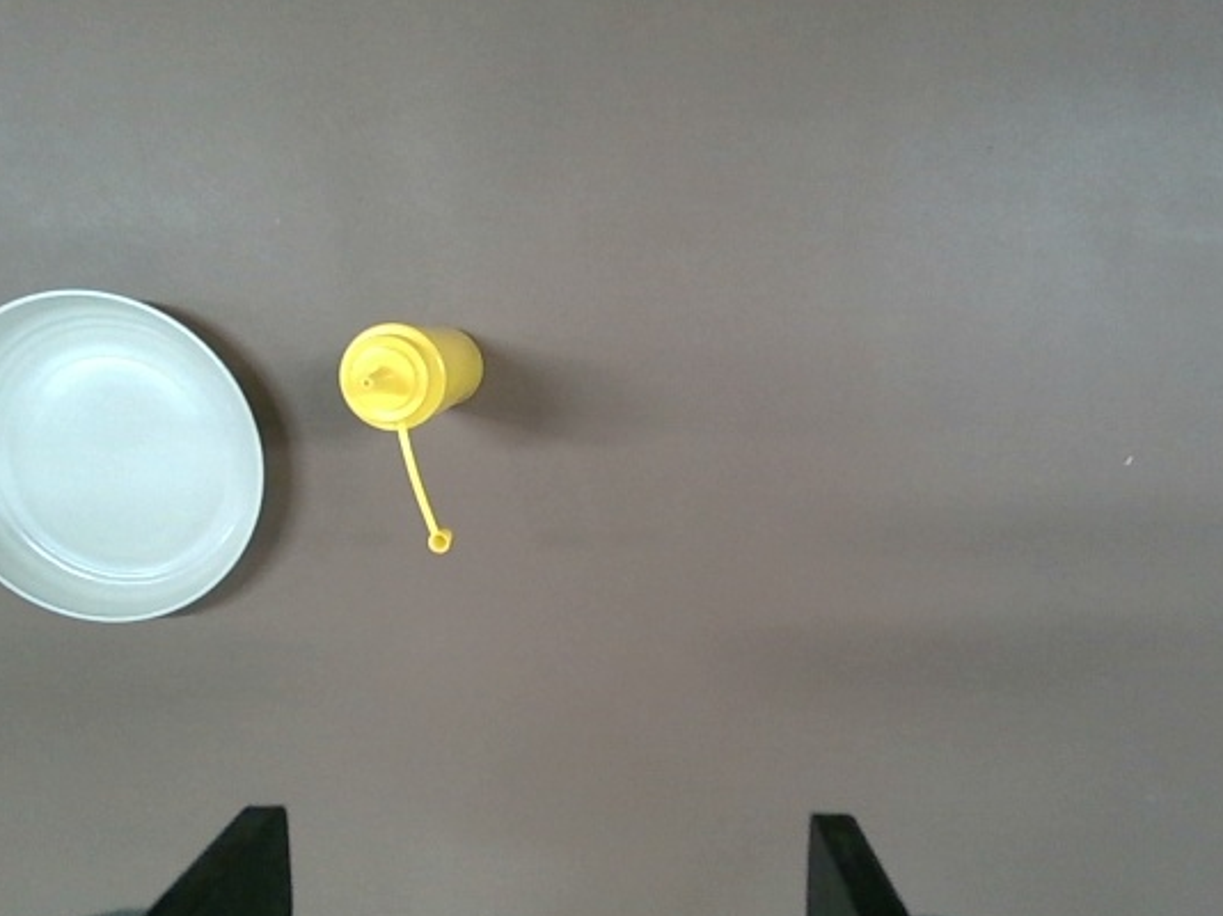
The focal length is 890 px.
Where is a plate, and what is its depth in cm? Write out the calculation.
Location: (92, 438)
Endpoints: (93, 291), (93, 619)
Apparent size = 619 − 291 = 328 px
Real size ≈ 19.8 cm
Depth = focal length × real size ÷ apparent size = 890 × 19.8 ÷ 328 = 53.7 cm
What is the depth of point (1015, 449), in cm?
54.1
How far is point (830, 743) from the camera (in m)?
0.580
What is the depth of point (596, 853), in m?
0.597
